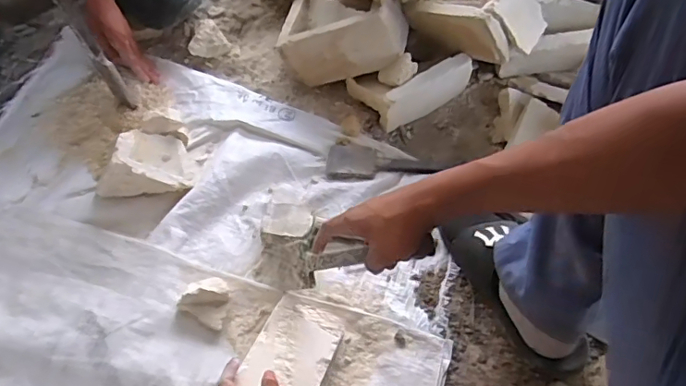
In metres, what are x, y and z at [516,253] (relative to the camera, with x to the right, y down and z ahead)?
(0.224, 0.078, 0.669)

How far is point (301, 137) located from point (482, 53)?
326mm

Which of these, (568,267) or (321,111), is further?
(321,111)

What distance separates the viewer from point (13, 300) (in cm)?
75.9

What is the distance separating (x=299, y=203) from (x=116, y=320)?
312 mm

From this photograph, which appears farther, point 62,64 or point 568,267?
point 62,64

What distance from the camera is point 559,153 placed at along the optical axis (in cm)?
39.6

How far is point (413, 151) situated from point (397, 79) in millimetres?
125

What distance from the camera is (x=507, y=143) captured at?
864 mm

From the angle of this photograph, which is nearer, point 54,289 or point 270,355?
point 270,355

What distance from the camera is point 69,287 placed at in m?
0.753

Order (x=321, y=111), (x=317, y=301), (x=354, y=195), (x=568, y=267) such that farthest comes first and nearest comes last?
(x=321, y=111) > (x=354, y=195) > (x=317, y=301) > (x=568, y=267)

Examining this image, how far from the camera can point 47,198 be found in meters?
0.822

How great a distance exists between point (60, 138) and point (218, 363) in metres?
0.484

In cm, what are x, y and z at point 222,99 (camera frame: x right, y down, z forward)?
(-21.1, -16.4, 90.5)

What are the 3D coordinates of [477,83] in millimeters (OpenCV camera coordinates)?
(243, -198, 933)

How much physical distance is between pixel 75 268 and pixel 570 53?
2.760 feet

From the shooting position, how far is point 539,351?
68.5cm

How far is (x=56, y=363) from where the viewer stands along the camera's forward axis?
700 millimetres

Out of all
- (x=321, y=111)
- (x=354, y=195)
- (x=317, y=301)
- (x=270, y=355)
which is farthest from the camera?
(x=321, y=111)

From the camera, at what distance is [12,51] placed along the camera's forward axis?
1.000 m

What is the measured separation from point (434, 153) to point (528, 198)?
474 mm

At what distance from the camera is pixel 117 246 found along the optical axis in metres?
0.774
